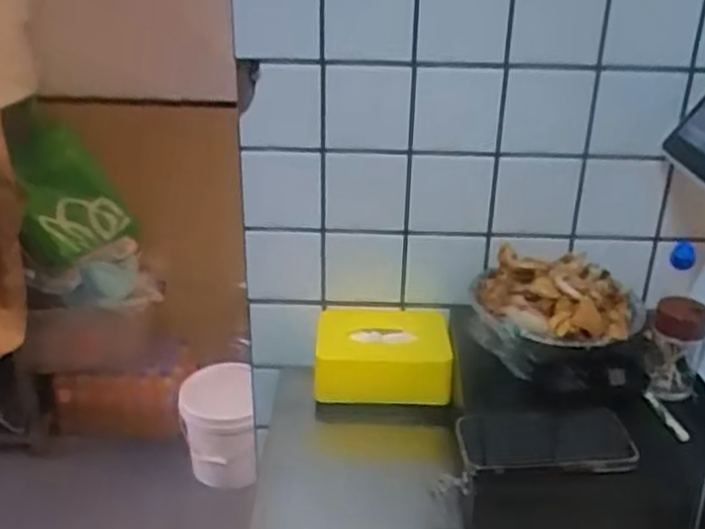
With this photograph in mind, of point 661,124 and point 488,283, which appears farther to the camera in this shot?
point 488,283

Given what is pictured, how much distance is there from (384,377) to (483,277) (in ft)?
0.542

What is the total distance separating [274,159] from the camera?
3.057ft

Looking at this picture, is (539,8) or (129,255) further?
(129,255)

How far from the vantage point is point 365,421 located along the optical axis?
2.962 ft

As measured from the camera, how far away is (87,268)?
2.594 metres

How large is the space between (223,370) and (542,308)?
1.892 metres

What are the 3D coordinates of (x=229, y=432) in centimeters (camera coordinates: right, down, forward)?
(-37.0, 50.4, 222.9)

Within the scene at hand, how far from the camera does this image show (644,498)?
2.098ft

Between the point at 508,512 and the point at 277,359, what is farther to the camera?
the point at 277,359

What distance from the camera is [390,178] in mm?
947

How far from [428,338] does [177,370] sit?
1.928m

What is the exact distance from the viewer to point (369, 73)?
2.933 ft

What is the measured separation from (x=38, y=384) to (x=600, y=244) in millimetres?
2228

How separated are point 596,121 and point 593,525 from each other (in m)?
0.405

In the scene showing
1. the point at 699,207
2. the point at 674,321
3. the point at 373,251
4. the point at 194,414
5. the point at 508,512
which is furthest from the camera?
the point at 194,414

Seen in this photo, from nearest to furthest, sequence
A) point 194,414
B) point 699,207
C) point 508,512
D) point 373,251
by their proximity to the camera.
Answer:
point 508,512 → point 699,207 → point 373,251 → point 194,414

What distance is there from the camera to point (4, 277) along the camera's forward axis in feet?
7.474

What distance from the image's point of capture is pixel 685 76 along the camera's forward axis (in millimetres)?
745

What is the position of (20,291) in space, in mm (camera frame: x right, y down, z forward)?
(-1039, 85, 2324)

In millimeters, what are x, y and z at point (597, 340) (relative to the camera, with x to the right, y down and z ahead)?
(244, 75, 739)

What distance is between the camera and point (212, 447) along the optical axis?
2.321 m

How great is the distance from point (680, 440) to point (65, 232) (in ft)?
7.809
